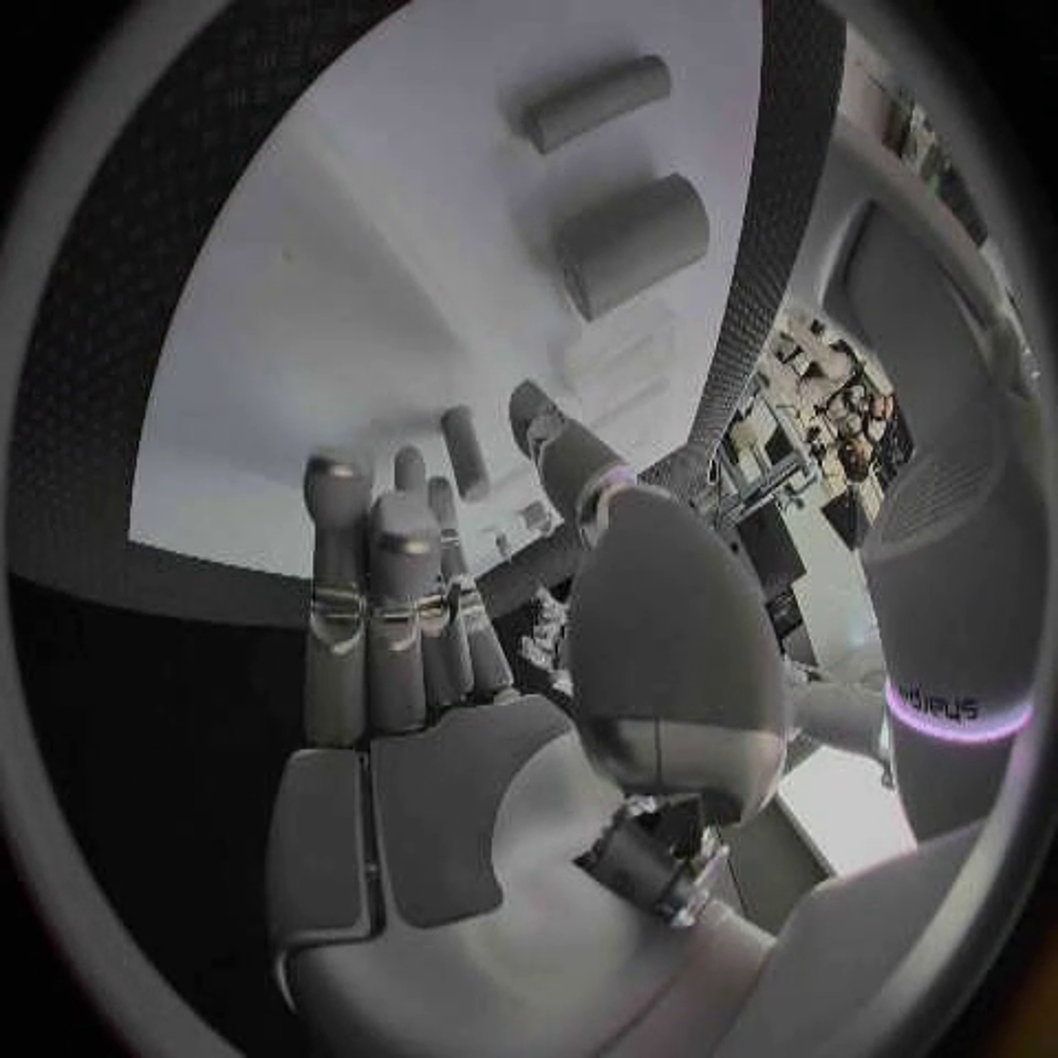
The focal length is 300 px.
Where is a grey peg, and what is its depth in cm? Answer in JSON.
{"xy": [466, 444], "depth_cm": 14.7}
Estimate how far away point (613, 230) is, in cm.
8.8
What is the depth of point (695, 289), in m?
0.145
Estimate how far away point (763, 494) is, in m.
1.029
